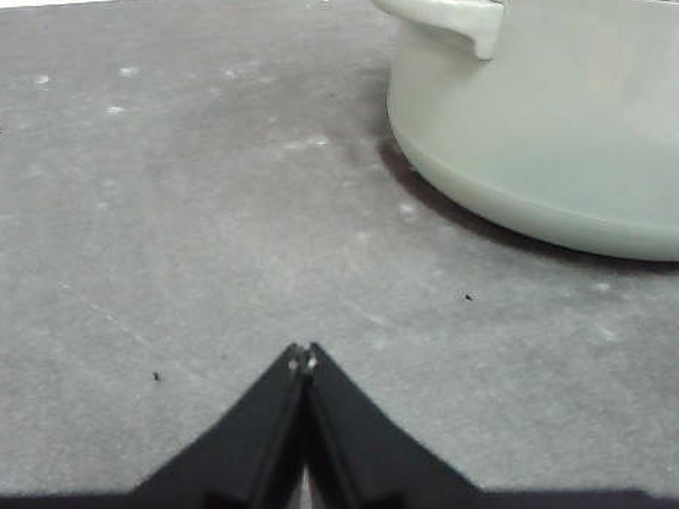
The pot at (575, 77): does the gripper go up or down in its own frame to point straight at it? up
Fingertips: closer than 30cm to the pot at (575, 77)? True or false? true
